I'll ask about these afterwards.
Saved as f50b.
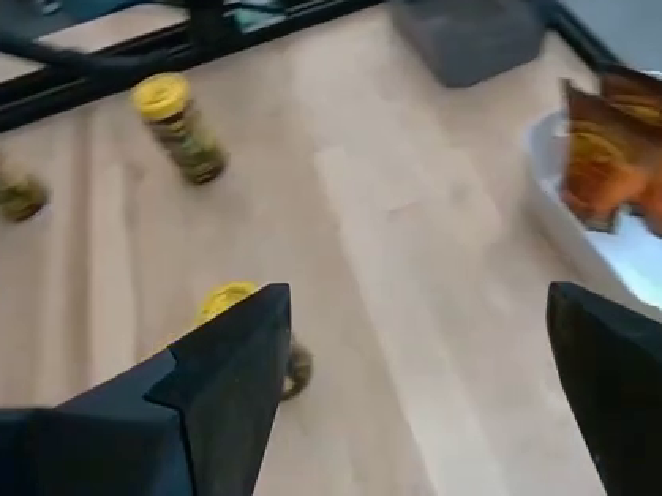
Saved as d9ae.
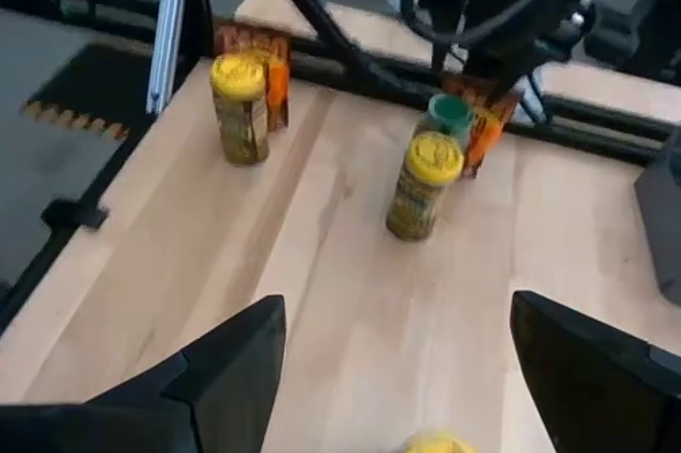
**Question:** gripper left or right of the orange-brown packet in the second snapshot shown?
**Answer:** right

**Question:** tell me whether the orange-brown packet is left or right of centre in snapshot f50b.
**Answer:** right

